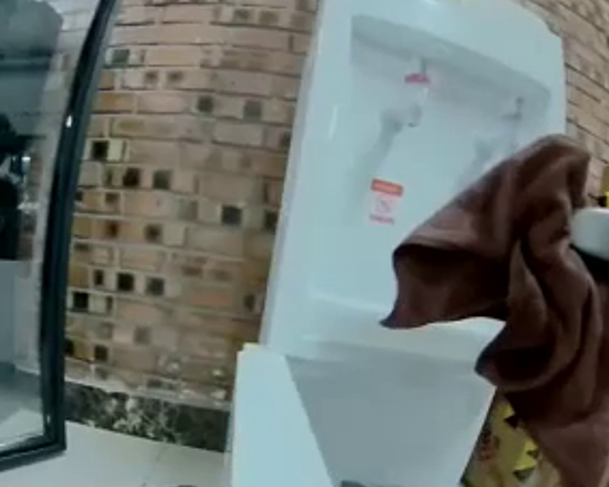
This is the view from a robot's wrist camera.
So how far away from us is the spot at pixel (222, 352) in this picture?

Estimated at 69 centimeters.

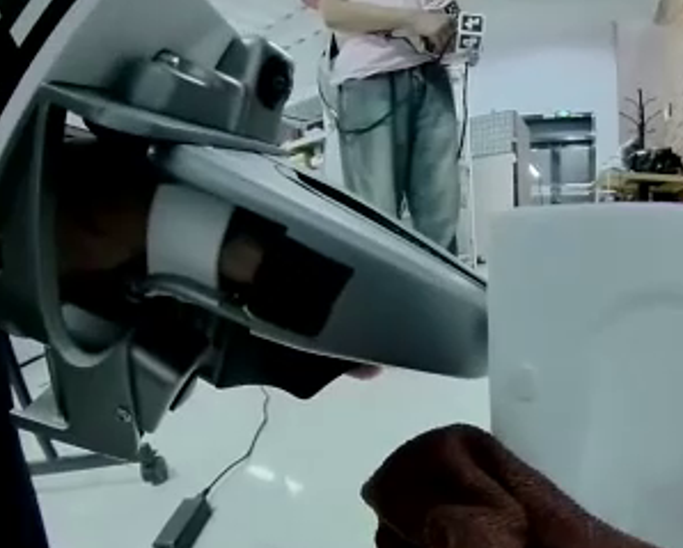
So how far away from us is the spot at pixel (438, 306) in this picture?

Estimated at 8 centimeters.

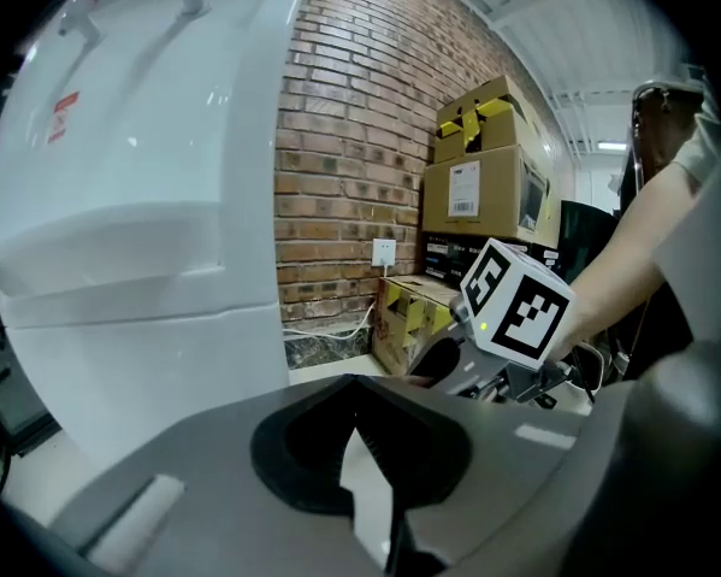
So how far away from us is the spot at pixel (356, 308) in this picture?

Estimated at 61 centimeters.

